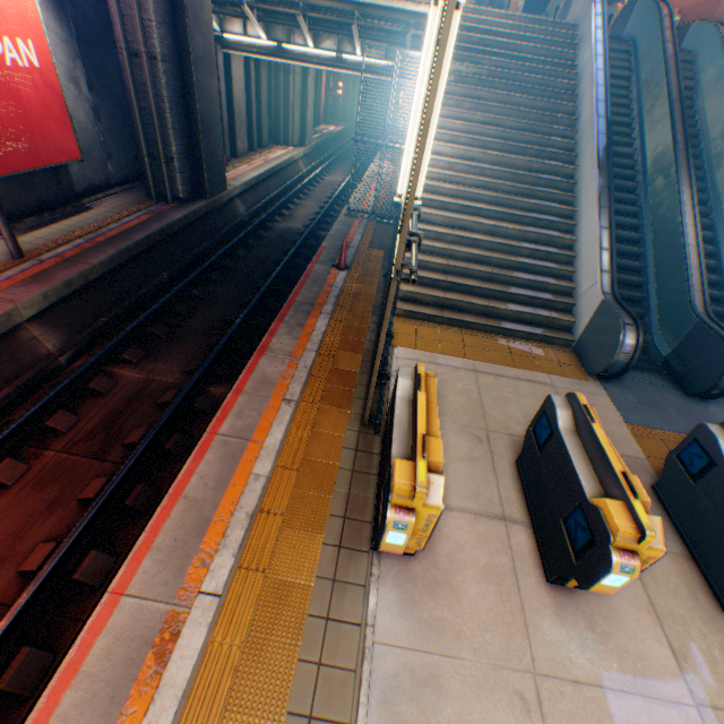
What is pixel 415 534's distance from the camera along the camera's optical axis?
350 cm

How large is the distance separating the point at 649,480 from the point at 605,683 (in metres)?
3.10

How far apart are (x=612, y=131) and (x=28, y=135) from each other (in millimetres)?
15161

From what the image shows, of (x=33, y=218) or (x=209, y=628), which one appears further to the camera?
(x=33, y=218)

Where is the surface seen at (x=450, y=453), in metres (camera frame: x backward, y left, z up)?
(-5.26, -1.29, -1.32)

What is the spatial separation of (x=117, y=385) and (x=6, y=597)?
372cm

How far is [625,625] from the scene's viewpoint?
3773mm

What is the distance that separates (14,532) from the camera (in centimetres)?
482

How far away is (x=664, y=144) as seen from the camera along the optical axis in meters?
9.10

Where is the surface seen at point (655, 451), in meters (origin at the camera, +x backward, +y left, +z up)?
(-5.84, -4.74, -1.45)

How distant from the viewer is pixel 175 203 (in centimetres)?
1216

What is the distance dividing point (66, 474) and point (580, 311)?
10.0 meters

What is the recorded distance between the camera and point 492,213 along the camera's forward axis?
8898mm

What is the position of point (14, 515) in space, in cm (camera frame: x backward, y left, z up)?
(-499, 479, -211)

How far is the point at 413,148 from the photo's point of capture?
4152 millimetres

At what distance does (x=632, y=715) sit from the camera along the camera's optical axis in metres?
3.21

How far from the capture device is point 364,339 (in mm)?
7277

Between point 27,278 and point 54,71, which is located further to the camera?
point 54,71

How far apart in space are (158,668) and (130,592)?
74cm

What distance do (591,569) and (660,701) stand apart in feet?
4.35

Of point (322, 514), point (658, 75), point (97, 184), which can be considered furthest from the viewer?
point (97, 184)

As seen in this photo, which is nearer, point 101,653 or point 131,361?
point 101,653

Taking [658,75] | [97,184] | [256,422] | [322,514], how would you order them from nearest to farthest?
[322,514] < [256,422] < [658,75] < [97,184]
